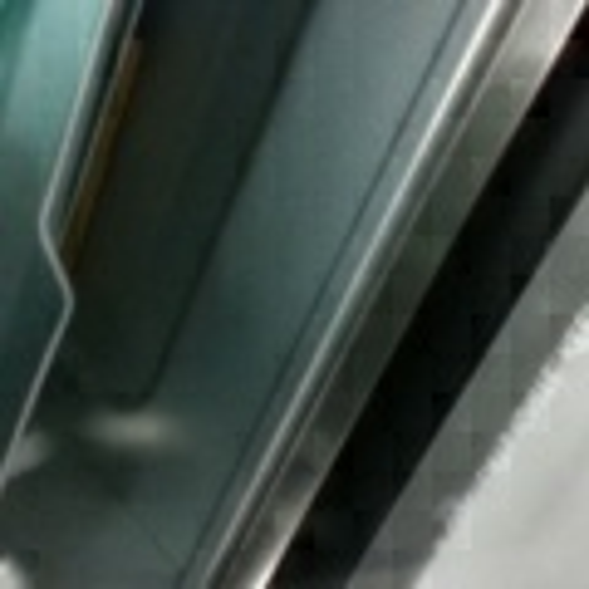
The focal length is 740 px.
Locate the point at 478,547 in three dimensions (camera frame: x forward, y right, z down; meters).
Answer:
(0.167, 0.036, 0.051)

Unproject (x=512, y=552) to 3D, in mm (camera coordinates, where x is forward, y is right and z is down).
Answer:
(163, 42, 51)

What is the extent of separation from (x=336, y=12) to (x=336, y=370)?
0.078 meters

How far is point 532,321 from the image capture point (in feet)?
0.447

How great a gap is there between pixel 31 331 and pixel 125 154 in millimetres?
98

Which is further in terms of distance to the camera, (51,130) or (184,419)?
(184,419)

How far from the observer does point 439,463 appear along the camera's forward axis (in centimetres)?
15.0

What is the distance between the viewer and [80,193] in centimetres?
20.7

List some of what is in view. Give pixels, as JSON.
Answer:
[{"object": "door glass", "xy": [247, 282]}]

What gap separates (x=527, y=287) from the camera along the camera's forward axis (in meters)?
0.139

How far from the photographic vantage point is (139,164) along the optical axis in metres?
0.203

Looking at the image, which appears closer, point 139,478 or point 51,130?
point 51,130

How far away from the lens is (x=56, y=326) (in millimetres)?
114

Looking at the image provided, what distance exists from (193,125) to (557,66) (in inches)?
3.58

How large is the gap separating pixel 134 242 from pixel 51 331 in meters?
0.093

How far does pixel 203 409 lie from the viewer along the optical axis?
19.0 centimetres

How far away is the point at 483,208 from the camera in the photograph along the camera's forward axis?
0.149 meters
